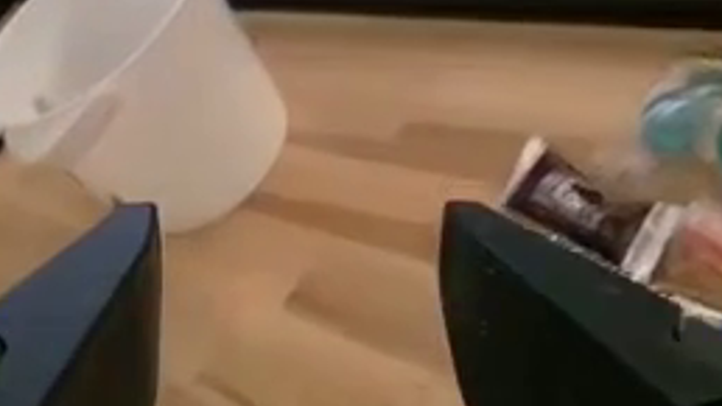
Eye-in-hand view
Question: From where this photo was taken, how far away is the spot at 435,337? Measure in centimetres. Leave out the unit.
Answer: 38.5

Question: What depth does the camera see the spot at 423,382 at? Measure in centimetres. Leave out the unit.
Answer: 37.4

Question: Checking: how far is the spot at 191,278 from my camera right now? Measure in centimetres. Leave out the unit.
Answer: 47.2

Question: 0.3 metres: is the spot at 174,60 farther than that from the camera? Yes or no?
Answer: Yes.

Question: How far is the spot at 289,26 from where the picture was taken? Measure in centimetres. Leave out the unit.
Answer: 57.2

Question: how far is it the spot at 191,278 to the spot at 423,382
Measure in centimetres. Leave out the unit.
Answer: 15.1

